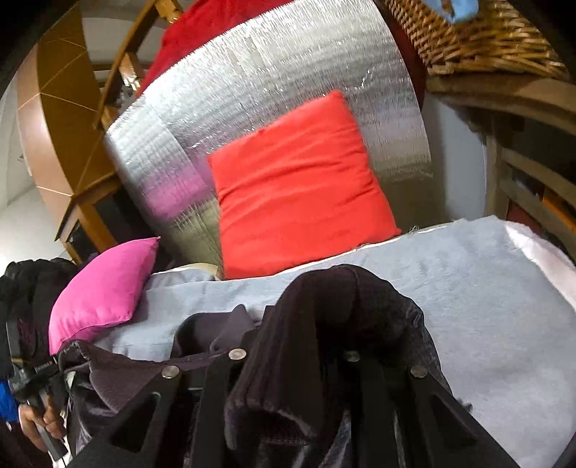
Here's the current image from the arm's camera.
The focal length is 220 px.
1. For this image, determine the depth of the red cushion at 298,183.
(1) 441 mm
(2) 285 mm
1
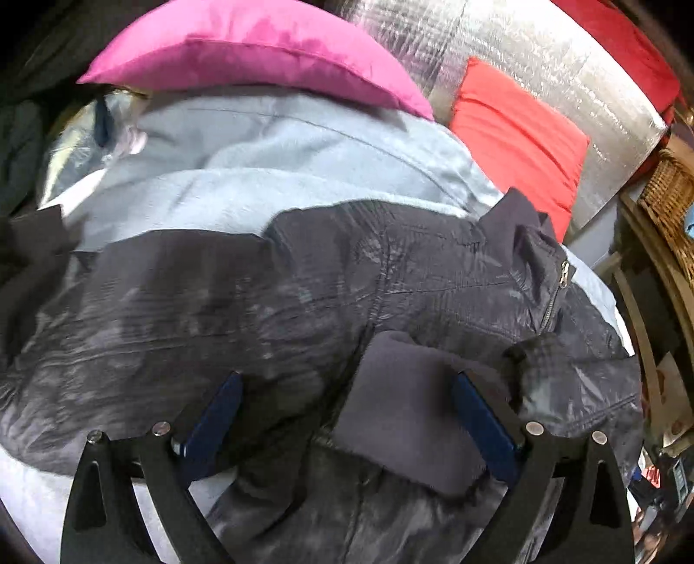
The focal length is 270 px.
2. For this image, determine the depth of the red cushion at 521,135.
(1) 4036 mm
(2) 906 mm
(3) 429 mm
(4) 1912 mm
3
